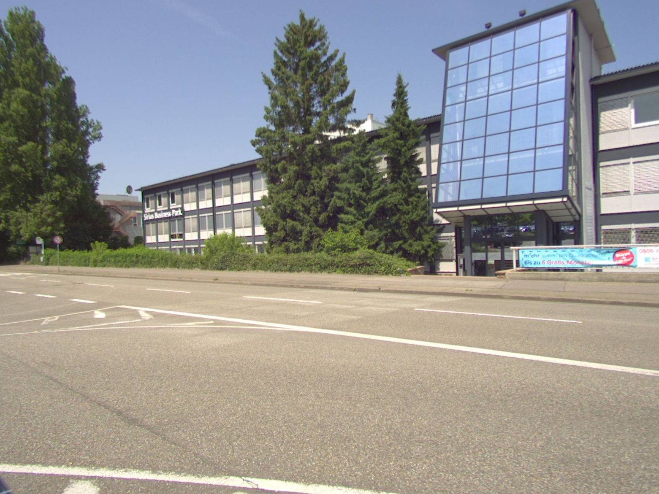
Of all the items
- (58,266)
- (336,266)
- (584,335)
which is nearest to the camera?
(584,335)

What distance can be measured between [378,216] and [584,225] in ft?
34.7

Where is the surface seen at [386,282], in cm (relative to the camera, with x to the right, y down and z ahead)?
(227, 140, 1718)

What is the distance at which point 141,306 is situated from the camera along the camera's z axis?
39.3ft

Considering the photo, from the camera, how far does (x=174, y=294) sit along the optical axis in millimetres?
15901

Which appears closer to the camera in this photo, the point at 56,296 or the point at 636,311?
the point at 636,311

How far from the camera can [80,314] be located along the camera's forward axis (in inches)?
420

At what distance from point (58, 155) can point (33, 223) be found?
8.87 metres

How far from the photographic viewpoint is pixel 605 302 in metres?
11.3

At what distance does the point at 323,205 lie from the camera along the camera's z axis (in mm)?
28787

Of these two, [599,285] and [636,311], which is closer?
[636,311]

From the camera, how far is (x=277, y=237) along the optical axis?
2837 centimetres

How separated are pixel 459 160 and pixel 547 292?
14625mm

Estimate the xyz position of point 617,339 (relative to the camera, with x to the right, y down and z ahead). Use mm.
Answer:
(4437, 1386, 6803)

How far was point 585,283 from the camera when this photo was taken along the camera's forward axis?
14517mm

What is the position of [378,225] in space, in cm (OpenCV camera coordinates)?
(294, -127, 2547)

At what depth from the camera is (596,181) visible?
24980 millimetres

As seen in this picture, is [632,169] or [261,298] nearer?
[261,298]

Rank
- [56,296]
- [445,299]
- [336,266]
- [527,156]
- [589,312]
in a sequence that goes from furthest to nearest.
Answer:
[527,156] → [336,266] → [56,296] → [445,299] → [589,312]

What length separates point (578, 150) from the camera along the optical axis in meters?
21.9

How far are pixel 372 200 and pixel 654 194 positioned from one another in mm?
14776

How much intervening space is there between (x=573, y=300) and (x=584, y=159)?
47.0ft

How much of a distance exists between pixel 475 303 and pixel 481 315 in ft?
8.15
